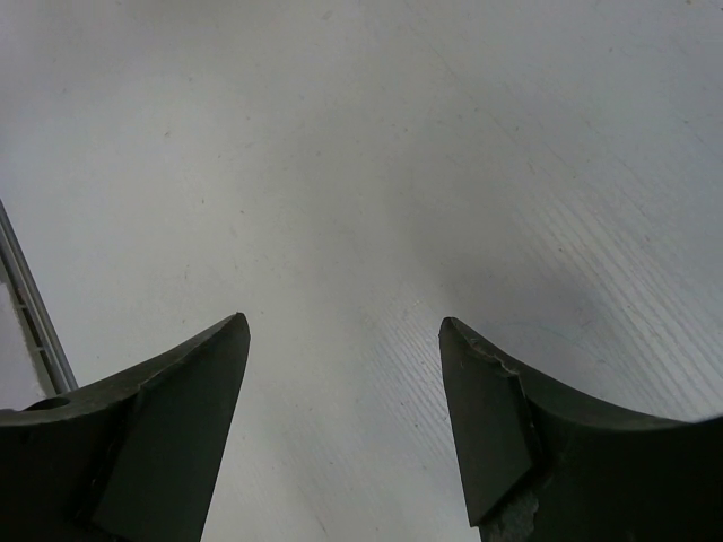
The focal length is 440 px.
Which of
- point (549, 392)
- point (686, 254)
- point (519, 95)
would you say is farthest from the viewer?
point (519, 95)

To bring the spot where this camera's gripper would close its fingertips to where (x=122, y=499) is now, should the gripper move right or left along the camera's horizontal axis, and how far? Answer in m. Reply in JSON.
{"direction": "left", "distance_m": 0.033}

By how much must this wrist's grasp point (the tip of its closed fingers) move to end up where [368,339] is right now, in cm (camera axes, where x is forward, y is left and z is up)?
(11.5, -1.0, -2.0)

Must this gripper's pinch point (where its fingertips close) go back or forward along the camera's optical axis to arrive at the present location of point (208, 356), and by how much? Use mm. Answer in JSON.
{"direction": "back", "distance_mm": 37}

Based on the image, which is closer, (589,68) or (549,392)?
(549,392)

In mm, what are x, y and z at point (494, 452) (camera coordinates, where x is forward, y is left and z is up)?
(92, -28, -37)

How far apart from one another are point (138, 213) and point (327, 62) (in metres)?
0.192

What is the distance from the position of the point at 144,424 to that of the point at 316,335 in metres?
0.201

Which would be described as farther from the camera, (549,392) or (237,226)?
(237,226)

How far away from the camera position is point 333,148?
0.278 m

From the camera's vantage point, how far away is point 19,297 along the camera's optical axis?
1.403ft

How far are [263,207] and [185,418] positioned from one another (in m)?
0.219

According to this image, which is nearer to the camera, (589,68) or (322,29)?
(589,68)

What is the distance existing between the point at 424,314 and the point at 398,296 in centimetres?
1.9

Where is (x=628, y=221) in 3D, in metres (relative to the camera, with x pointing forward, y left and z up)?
(0.210, -0.128, 0.027)

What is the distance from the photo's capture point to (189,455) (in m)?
0.100

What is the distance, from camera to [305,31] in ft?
0.950

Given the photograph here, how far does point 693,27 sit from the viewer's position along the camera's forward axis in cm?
20.1

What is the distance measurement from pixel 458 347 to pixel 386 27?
221 mm

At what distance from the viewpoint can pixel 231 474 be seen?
0.305 metres

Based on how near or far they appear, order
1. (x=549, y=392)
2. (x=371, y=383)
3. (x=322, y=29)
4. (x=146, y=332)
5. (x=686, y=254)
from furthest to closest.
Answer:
(x=146, y=332), (x=322, y=29), (x=371, y=383), (x=686, y=254), (x=549, y=392)

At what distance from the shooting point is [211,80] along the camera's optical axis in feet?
1.058

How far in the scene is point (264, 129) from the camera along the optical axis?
0.301m

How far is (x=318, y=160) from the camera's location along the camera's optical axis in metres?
0.283

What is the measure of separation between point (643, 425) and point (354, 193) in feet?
0.742

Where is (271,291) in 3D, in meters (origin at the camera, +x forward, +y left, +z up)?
(0.295, 0.060, -0.009)

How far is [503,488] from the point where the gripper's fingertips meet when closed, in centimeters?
7.6
